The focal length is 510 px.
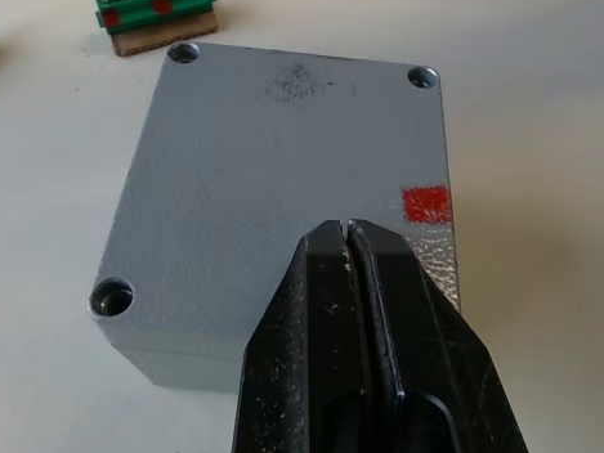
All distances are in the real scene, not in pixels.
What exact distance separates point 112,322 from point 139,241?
0.059 feet

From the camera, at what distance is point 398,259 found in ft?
0.263

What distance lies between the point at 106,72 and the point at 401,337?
17.7cm

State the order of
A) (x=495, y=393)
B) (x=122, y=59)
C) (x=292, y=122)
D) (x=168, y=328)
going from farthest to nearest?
(x=122, y=59) > (x=292, y=122) > (x=168, y=328) > (x=495, y=393)

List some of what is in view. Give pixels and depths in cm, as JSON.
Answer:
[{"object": "lid", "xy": [269, 179], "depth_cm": 11.3}]

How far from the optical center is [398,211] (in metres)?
0.108

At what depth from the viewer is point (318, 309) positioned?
6.9cm

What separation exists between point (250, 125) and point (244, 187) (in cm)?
1.8

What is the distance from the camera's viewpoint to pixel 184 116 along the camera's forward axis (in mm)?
120

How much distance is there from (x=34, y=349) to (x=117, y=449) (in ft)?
0.124

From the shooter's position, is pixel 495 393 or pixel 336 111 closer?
pixel 495 393

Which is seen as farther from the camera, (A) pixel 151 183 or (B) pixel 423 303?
(A) pixel 151 183

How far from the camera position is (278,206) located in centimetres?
11.0

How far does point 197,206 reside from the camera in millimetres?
109

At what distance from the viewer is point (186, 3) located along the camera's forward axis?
0.662 feet

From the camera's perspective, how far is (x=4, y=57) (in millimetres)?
197

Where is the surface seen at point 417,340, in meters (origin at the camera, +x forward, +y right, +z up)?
(0.064, 0.014, -0.014)

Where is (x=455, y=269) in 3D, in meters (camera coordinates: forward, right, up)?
(0.099, 0.030, -0.008)
